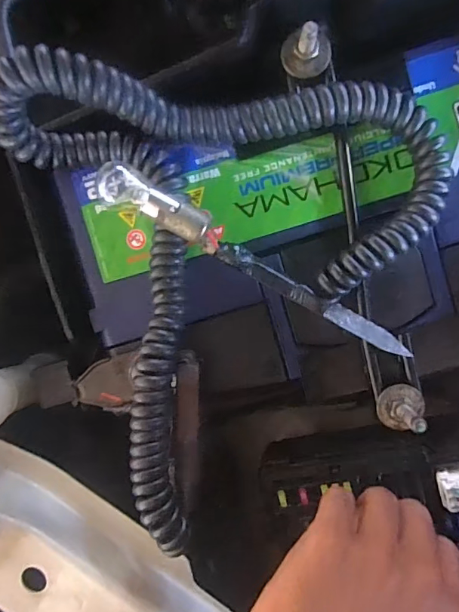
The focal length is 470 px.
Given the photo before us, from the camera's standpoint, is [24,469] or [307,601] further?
[24,469]

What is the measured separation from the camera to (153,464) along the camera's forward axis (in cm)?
23.9

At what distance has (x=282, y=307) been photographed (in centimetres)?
27.0

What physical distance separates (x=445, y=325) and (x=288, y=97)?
0.151 m

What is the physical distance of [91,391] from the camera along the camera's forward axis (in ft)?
0.887

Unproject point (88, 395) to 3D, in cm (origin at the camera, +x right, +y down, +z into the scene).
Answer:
(-8.2, 5.3, 27.1)

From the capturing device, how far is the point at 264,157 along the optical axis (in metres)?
0.266

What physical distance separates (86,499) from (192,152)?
216mm

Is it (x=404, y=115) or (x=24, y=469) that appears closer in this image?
(x=404, y=115)

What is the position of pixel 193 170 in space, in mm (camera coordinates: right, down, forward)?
(-20, -77, 267)

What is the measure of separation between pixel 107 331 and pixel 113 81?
134mm

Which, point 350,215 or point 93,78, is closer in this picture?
point 93,78

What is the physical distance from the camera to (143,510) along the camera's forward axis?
23.6 centimetres

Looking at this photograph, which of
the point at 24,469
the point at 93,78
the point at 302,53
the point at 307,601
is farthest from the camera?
the point at 24,469

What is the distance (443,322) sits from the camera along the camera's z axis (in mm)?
264

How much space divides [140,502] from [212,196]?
0.562 ft

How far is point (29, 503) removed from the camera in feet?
0.885

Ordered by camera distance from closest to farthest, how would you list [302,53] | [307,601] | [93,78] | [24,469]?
[307,601], [93,78], [302,53], [24,469]

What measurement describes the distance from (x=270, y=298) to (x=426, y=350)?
0.313ft

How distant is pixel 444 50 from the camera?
0.841 feet

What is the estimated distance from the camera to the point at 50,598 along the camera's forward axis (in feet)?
0.838

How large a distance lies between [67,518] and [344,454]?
0.173 metres

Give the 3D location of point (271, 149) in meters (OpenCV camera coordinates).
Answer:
(0.024, -0.087, 0.265)
